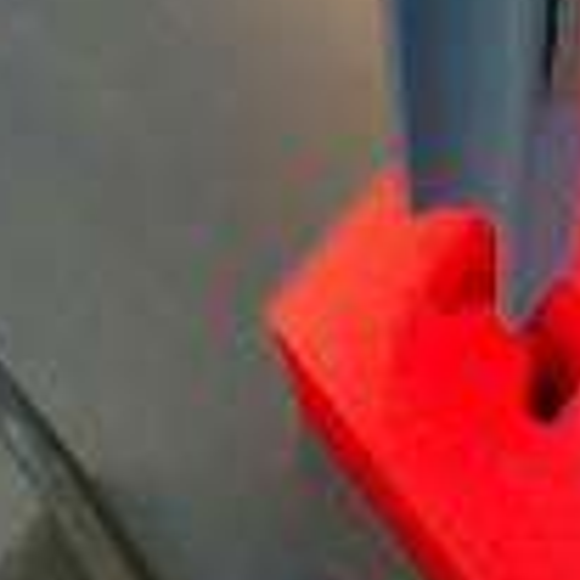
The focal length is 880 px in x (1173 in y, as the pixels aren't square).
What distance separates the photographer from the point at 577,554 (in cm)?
18.8

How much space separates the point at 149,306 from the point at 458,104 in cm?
14.2

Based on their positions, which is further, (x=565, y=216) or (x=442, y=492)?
(x=442, y=492)

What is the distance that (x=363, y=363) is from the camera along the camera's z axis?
21.4 cm

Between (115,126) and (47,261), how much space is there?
4.2cm

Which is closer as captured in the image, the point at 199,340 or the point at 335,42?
the point at 199,340

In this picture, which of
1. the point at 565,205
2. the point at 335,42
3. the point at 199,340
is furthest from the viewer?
the point at 335,42

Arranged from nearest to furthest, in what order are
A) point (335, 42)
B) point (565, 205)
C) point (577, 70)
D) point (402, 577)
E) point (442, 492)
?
point (577, 70) → point (565, 205) → point (442, 492) → point (402, 577) → point (335, 42)

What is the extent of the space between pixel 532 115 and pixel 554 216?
0.036 m

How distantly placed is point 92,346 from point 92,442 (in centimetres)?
2.3

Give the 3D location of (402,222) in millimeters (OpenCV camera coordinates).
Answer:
(29, -13, 226)

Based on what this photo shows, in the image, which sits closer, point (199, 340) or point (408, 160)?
point (408, 160)

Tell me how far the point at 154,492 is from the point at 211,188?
76mm

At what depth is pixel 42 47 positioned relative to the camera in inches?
13.24

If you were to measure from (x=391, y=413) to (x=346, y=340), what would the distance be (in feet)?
0.060

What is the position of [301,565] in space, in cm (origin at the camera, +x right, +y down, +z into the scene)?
(0.4, 5.5, 24.9)

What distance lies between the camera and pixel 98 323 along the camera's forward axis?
0.290 metres

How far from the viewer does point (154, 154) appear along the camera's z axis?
0.309 meters

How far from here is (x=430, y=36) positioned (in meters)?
0.160

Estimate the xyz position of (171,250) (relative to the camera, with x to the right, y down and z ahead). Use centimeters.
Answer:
(-3.7, -1.0, 29.4)

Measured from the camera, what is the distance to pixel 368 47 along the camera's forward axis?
309 millimetres

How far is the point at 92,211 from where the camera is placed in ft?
1.002

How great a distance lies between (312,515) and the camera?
0.253 m
